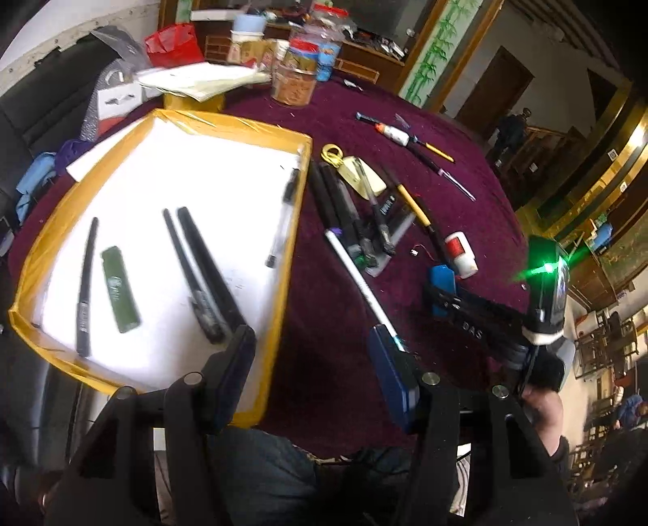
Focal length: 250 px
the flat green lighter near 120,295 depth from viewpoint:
15 cm
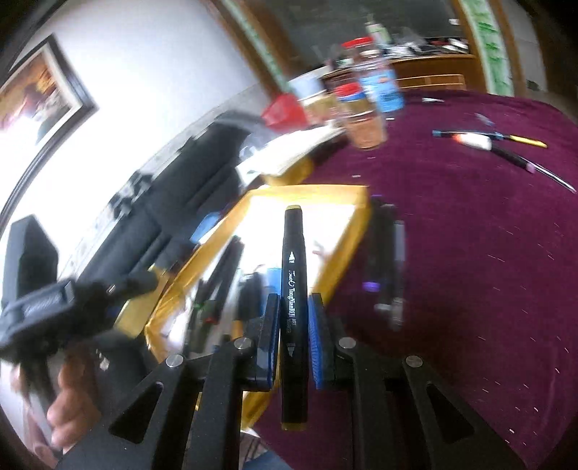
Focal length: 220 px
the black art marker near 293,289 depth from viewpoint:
12 cm
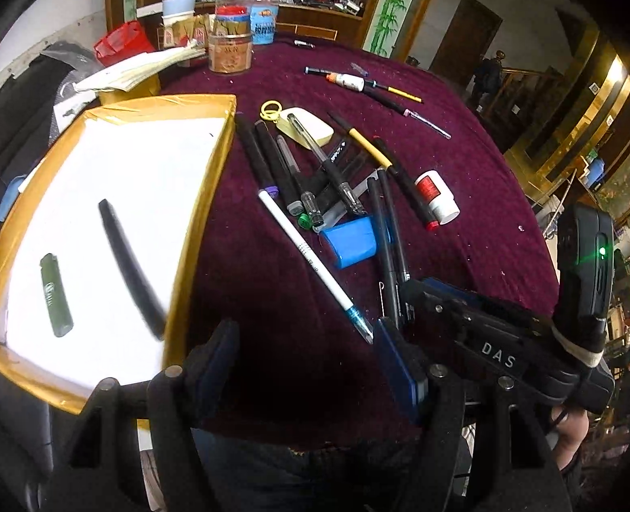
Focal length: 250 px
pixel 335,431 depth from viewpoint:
14 cm
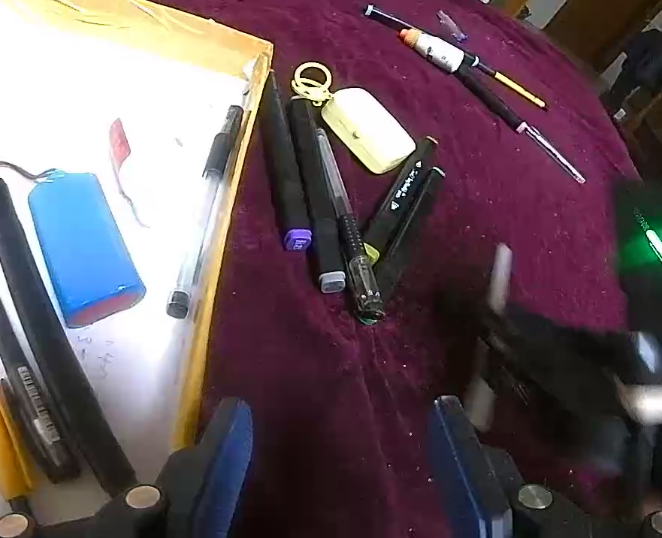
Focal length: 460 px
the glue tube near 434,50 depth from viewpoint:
44 cm
